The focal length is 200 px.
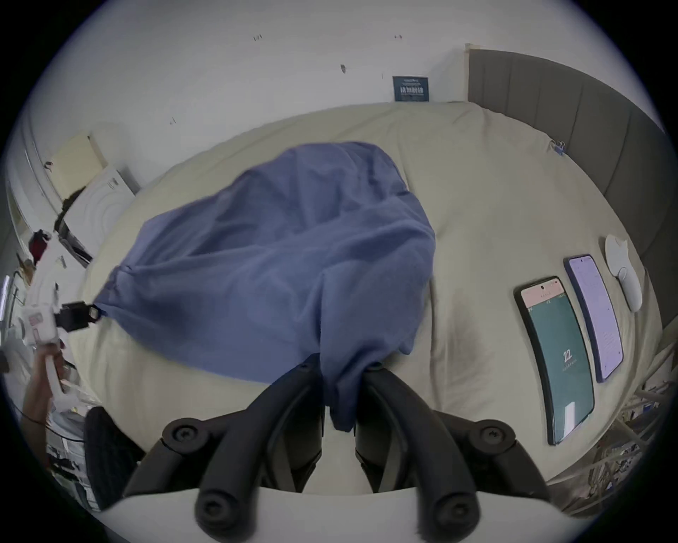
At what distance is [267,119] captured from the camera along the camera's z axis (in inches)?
29.81

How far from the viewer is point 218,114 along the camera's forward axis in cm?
67.6

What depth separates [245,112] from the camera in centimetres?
70.4

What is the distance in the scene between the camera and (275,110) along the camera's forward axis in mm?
729

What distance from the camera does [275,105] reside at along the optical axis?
2.322ft

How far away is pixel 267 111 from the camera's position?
2.384ft

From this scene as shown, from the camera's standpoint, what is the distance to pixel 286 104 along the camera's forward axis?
715 millimetres

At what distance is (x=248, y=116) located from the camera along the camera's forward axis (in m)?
0.728
